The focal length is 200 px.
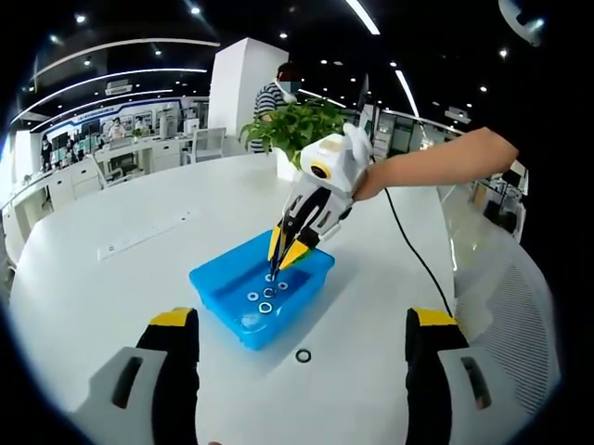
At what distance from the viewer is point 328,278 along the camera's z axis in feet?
1.02

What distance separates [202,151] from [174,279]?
246.1cm

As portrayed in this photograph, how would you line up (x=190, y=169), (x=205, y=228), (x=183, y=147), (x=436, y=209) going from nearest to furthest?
(x=205, y=228)
(x=436, y=209)
(x=190, y=169)
(x=183, y=147)

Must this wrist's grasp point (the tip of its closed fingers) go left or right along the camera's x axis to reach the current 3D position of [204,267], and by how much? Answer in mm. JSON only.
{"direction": "left", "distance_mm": 127}

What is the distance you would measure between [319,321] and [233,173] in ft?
2.37

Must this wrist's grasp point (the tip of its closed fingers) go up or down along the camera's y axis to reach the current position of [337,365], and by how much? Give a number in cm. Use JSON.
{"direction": "down", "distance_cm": 10.5}

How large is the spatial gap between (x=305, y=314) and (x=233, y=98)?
131.27 inches

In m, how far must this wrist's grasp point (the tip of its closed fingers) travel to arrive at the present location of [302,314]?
0.14

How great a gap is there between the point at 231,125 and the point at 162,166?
1340mm

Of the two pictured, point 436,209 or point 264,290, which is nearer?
point 264,290

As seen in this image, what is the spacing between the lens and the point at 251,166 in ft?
3.08

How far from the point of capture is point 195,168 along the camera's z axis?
0.85 metres

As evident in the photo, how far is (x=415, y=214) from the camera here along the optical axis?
618mm

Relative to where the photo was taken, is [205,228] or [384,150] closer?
[205,228]

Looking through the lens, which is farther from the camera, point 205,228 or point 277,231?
point 205,228

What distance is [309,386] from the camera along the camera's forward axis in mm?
153

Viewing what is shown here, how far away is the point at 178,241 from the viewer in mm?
340

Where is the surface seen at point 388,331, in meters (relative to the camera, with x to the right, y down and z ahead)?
(0.121, 0.150, 0.220)

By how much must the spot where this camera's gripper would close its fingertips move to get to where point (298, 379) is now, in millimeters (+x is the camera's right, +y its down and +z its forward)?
(-6, 109, 44)

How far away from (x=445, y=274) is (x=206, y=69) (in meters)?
5.67

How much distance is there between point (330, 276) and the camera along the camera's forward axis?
31.6 cm

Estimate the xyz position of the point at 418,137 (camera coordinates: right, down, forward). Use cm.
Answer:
(363.6, -263.9, 486.8)

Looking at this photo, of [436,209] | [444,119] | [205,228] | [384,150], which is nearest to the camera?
[205,228]

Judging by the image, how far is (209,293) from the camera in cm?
23.8

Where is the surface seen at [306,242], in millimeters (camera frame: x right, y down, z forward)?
(8, 25, 250)

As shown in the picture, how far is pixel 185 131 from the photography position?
8.834ft

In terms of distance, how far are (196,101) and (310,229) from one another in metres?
6.14
